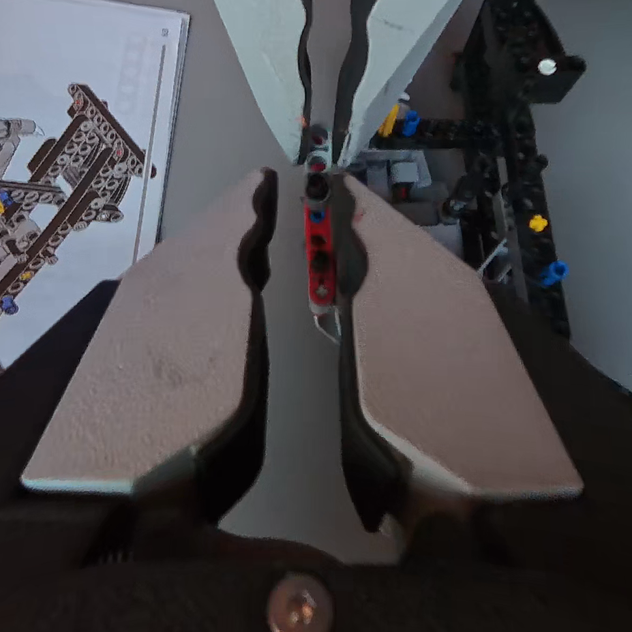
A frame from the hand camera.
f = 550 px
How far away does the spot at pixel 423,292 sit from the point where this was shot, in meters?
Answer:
0.094 m
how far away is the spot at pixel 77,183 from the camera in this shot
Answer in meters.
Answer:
0.189 m
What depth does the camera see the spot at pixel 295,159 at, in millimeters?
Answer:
144 mm
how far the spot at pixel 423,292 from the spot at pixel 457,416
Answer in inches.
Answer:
1.0 in
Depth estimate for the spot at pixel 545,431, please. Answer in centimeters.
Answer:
7.4 cm
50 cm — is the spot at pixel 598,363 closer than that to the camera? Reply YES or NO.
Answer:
YES
